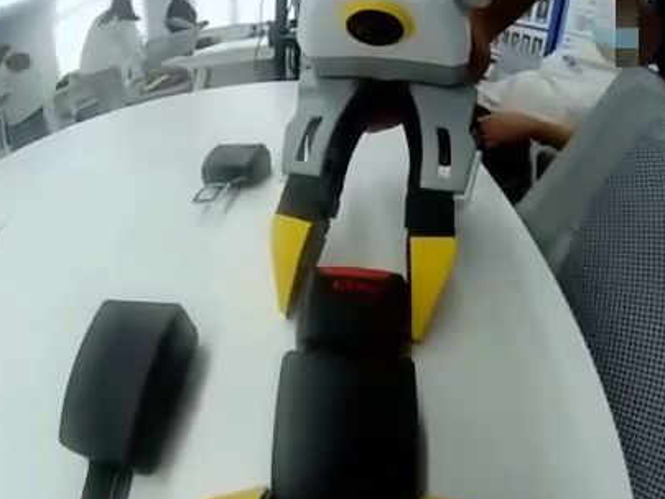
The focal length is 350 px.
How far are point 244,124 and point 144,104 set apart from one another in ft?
1.275

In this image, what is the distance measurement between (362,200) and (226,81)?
2.351 m

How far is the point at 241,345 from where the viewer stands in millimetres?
162

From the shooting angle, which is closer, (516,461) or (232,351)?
(516,461)

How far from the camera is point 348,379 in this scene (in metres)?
0.107

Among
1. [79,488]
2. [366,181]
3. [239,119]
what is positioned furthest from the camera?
[239,119]

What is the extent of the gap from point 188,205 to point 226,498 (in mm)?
233

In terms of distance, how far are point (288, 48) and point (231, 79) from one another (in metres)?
1.530

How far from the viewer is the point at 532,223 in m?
0.263

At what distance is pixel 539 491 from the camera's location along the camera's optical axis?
0.335 feet

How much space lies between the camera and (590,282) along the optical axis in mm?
201

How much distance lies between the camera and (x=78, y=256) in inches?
8.87

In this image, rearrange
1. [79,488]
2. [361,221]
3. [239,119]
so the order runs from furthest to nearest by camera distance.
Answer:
[239,119], [361,221], [79,488]

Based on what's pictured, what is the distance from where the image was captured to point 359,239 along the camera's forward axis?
0.749 feet

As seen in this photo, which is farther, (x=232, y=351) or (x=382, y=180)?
(x=382, y=180)

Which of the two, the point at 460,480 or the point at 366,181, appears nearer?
the point at 460,480

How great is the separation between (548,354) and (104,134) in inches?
26.17

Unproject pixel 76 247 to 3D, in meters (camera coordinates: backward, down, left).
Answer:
(-0.233, -0.015, 0.210)

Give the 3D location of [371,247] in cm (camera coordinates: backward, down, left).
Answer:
(-22.2, -0.1, -2.4)

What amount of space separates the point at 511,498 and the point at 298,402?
0.325ft

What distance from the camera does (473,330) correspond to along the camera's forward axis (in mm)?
172

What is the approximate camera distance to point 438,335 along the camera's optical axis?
0.169m

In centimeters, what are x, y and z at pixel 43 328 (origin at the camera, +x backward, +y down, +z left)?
(-16.9, 3.8, 19.2)
